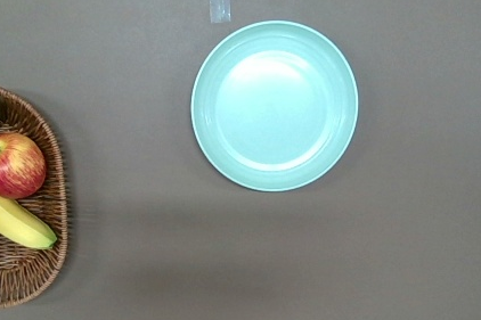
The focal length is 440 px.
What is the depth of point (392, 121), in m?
0.549
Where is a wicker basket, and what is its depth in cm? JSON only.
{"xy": [19, 275], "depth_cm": 56.7}
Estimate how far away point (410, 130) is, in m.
0.552
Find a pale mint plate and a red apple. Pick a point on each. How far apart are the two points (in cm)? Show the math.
Pale mint plate: at (275, 92), depth ~ 53.5 cm
Red apple: at (7, 164), depth ~ 48.6 cm
Gap in the image plane ~ 31.6 cm
Depth gap = 53.5 - 48.6 = 4.9 cm
Distance = sqrt(gap in the image plane**2 + depth gap**2) = sqrt(31.6**2 + 4.9**2) = 32.0 cm
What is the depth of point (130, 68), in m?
0.533
